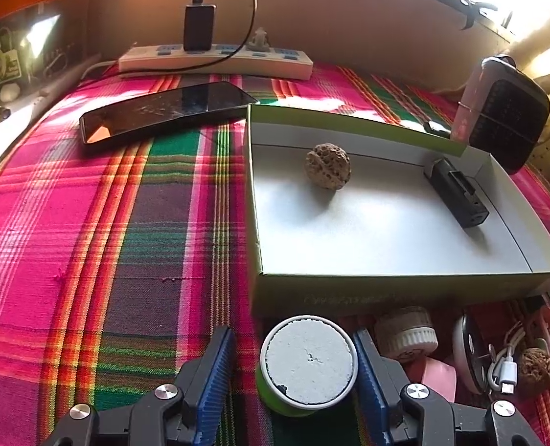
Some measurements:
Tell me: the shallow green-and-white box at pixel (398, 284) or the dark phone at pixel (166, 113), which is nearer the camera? shallow green-and-white box
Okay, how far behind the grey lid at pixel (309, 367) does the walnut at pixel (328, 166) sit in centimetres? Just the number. 9.6
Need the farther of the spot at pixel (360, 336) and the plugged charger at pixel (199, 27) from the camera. plugged charger at pixel (199, 27)
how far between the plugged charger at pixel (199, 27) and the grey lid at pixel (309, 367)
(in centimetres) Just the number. 39.3
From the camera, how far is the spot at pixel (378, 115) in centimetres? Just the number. 33.0
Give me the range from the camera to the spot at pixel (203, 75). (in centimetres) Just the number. 33.9
